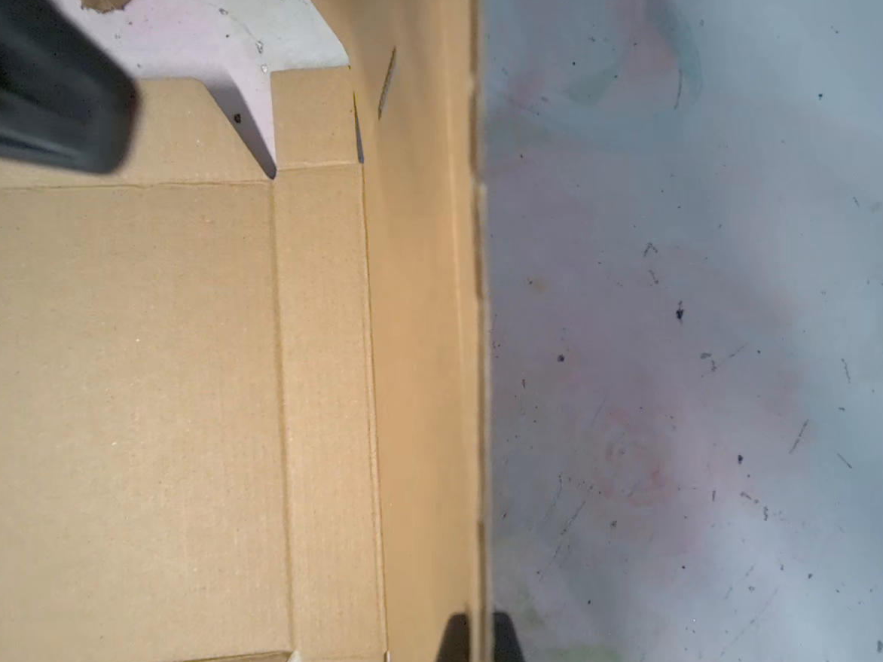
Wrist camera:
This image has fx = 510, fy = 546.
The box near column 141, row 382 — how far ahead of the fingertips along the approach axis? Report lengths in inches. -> 4.9 inches
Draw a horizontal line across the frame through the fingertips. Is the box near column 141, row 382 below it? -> no
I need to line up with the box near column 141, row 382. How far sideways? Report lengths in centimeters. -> 13.7 centimeters to the left
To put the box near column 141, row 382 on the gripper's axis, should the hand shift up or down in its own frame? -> down
